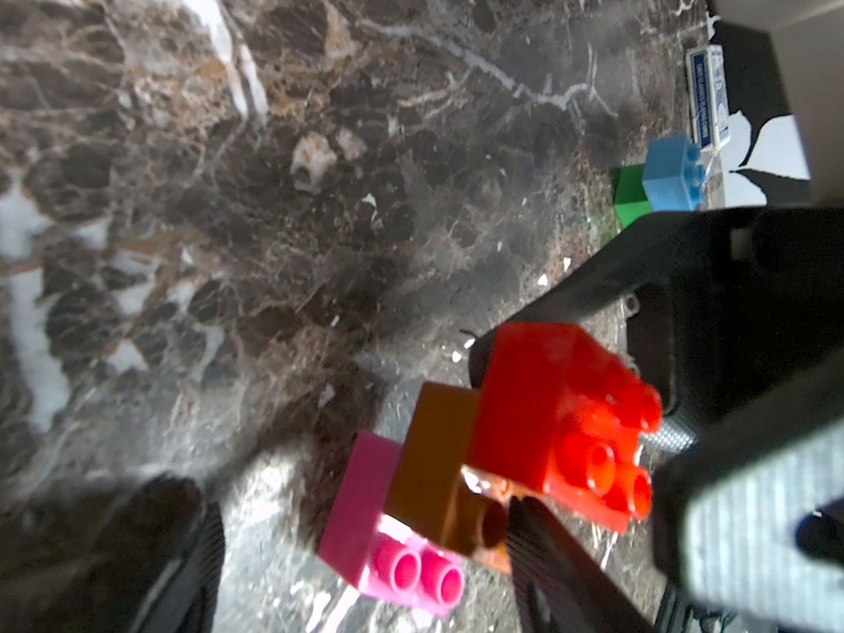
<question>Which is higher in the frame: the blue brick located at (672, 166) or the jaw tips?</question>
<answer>the blue brick located at (672, 166)</answer>
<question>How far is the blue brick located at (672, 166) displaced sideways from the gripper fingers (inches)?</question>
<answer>6.9 inches right</answer>
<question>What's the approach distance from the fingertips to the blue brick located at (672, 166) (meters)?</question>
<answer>0.184 meters</answer>
